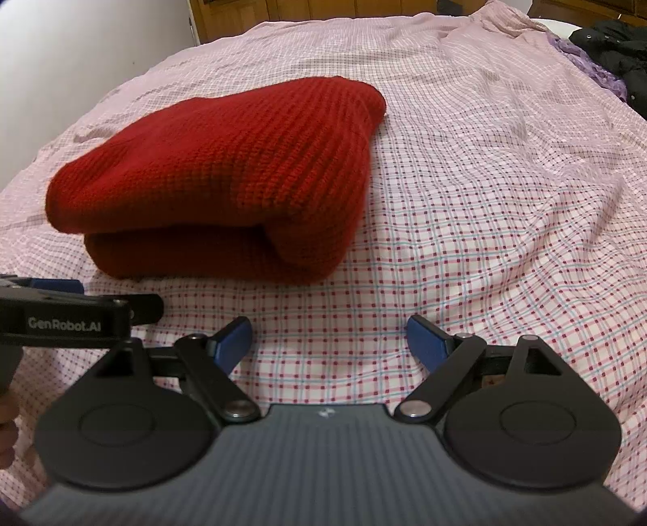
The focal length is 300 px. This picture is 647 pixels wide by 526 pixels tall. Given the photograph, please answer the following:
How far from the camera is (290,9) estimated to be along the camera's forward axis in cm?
219.8

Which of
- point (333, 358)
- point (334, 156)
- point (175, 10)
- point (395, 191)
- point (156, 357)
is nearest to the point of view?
point (156, 357)

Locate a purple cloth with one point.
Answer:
(586, 64)

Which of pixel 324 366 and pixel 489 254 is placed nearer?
pixel 324 366

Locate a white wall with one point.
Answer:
(60, 60)

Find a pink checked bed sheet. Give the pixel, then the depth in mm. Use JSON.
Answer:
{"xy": [484, 243], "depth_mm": 144}

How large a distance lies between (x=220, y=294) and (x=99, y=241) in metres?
0.09

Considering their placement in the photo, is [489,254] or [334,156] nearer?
[334,156]

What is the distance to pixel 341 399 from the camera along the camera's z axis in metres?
0.11

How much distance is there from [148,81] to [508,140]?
96.1 cm

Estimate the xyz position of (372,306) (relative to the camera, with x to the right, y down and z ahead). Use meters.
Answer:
(0.020, 0.025, 0.132)

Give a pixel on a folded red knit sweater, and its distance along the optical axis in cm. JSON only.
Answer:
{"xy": [227, 174], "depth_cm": 9.8}

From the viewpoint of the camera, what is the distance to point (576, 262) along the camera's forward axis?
4.71 inches

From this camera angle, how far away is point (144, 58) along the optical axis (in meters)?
2.08

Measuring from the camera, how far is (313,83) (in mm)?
144

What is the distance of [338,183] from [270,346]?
0.07 m

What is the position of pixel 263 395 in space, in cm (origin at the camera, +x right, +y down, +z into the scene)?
(-2.7, 6.1, 11.3)

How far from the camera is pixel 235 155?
0.10 metres

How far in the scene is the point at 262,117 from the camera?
0.10 m

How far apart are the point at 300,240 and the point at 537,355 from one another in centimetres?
8.7

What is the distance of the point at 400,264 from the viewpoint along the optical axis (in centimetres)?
14.2

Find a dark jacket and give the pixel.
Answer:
[618, 49]
